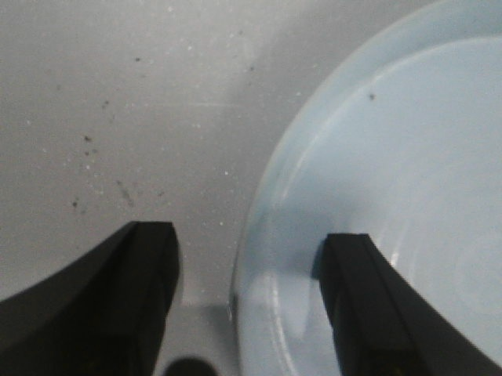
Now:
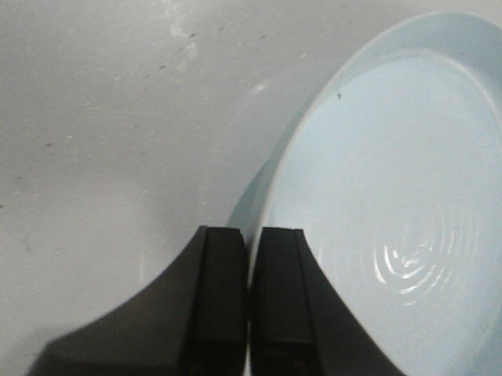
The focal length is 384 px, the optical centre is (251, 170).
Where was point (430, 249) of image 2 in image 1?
out of view
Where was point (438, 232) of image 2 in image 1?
out of view
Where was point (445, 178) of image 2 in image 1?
out of view
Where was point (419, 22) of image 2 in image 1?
out of view
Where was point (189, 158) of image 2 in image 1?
[326, 71]
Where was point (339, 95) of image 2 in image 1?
moved
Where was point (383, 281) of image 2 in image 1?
out of view
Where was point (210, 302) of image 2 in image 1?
on the gripper
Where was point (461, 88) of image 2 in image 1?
out of view
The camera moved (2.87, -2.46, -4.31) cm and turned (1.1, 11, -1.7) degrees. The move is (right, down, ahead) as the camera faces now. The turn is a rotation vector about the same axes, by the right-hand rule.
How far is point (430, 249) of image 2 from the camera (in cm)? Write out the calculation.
Match in image 1: out of view, so can't triangulate
Estimated depth ≈ 18.0 cm
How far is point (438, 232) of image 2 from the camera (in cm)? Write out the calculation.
Match in image 1: out of view, so can't triangulate
Estimated depth ≈ 18.0 cm
